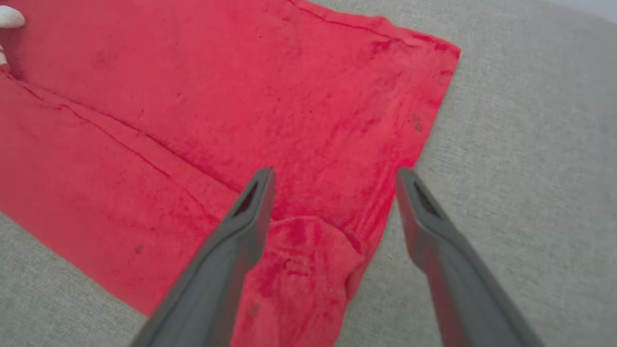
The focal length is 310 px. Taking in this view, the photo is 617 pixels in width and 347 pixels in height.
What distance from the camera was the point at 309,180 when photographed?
0.185 meters

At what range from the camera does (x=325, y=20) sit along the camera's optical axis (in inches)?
9.19

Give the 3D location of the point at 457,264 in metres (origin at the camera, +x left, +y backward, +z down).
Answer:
(-0.035, -0.069, 0.021)

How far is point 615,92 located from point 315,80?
0.236 meters

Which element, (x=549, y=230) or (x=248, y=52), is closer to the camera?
(x=549, y=230)

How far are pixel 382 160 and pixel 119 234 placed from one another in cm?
16.1

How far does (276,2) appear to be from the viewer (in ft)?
0.787

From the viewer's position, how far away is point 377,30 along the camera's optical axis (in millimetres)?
220

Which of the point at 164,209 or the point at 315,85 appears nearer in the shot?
the point at 164,209

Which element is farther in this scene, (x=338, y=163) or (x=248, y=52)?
(x=248, y=52)

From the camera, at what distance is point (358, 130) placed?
0.642ft

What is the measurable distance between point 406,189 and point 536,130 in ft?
0.551

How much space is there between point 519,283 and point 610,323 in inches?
2.20

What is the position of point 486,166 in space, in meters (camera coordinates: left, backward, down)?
(-0.115, -0.187, -0.004)

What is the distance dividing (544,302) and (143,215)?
9.26 inches

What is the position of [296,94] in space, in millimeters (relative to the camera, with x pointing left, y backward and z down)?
(9, -208, -55)

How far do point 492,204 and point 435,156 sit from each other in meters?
0.045

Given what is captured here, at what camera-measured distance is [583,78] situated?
21.5 centimetres

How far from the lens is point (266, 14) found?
0.779ft

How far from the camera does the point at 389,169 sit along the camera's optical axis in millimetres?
182

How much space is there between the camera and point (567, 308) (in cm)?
15.8
